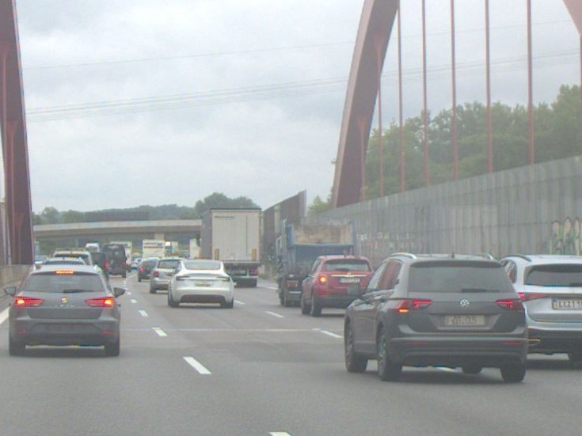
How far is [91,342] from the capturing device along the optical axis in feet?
131

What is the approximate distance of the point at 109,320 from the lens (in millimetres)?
40000

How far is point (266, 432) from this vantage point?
2377cm

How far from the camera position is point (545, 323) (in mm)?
32862

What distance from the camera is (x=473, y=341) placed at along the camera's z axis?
32.6 meters

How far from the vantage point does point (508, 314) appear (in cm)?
3277

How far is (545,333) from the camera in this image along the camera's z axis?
32825 millimetres

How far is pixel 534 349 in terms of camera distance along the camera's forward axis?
107ft

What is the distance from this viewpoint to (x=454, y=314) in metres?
32.7
